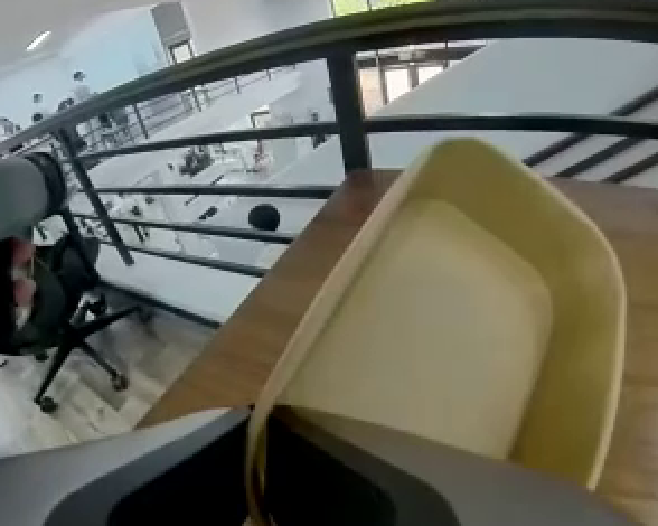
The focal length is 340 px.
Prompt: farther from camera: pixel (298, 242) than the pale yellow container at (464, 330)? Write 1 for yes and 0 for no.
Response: 1

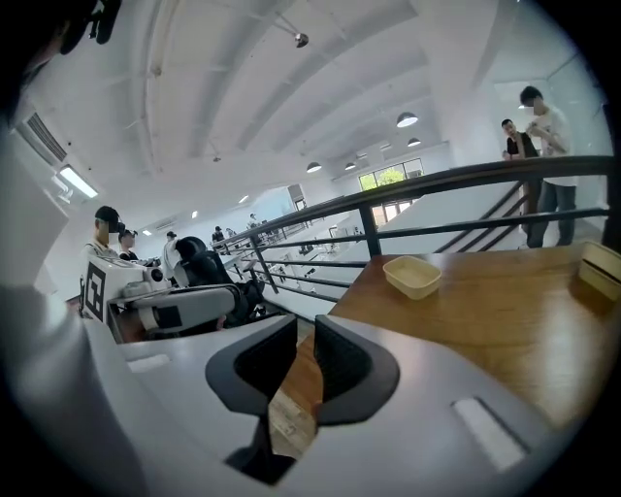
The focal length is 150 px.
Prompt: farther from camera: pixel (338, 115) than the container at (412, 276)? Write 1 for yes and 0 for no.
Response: 1

